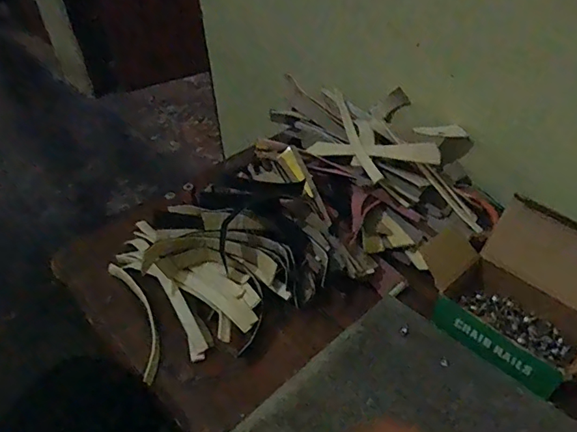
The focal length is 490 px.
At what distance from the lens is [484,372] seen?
0.430 m

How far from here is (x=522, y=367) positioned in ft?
1.392

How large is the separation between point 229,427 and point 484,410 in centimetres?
21.4

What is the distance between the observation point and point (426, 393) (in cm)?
41.6

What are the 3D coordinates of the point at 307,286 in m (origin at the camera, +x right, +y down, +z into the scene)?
(0.019, 0.071, 0.488)

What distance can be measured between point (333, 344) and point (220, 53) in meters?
0.760

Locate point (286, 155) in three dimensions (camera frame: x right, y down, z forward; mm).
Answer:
(-2, -75, 603)

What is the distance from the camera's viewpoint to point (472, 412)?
406 millimetres

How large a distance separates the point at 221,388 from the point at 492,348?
0.248 m

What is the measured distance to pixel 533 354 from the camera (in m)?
0.429

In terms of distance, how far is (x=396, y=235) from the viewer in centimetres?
54.9

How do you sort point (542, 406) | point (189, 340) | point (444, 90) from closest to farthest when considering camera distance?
point (542, 406)
point (189, 340)
point (444, 90)

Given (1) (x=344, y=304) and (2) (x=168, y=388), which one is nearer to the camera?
(2) (x=168, y=388)

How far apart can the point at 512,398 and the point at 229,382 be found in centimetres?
24.6

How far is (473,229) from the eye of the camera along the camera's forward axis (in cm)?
53.9

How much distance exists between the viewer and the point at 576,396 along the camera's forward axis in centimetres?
42.1

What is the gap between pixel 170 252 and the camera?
1.597ft

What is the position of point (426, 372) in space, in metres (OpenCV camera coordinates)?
(0.122, 0.139, 0.429)

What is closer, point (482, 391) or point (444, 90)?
point (482, 391)

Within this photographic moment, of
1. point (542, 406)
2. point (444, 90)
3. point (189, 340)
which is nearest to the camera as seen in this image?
point (542, 406)

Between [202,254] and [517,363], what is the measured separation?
0.316 meters

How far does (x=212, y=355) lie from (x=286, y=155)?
262 mm

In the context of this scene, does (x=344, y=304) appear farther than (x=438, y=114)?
No
